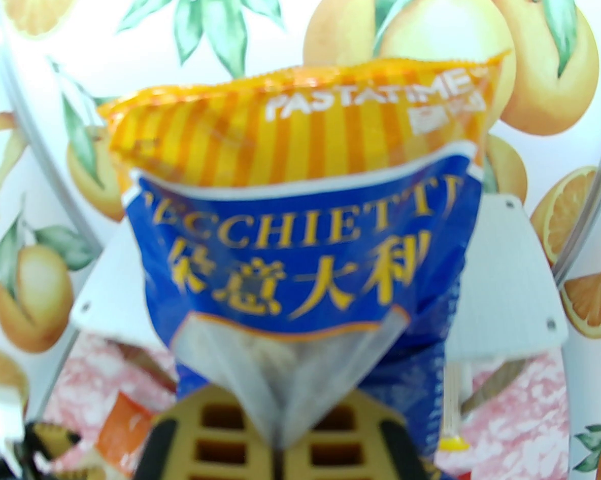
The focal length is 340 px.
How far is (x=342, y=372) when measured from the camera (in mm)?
70

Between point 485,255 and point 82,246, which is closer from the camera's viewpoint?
point 485,255

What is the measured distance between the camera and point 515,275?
27.1 cm

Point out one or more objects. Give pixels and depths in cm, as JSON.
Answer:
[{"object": "blue bag", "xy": [307, 259], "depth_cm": 8.0}]

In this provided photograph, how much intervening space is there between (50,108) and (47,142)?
0.351 ft

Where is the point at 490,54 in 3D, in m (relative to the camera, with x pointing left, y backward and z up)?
(-0.266, -0.351, 0.247)

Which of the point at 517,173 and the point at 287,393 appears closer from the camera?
the point at 287,393

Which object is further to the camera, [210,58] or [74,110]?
[74,110]

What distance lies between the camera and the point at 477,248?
301 mm

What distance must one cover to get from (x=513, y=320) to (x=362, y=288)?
0.799ft

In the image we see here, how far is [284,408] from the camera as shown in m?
0.065

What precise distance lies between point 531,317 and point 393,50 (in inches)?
14.26

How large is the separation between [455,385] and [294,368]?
0.457 metres

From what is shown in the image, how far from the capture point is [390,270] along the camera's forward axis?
82 millimetres

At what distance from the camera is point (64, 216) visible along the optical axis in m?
0.721

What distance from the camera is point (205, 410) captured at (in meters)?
0.067

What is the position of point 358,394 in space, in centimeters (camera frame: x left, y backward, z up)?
(-1.4, -7.4, -3.7)

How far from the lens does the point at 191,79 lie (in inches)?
18.29
